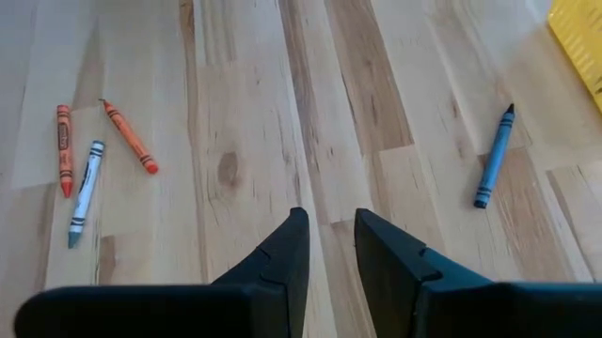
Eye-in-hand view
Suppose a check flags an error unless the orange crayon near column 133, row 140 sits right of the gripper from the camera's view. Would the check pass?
No.
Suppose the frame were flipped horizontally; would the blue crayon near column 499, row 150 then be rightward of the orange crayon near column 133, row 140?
No.
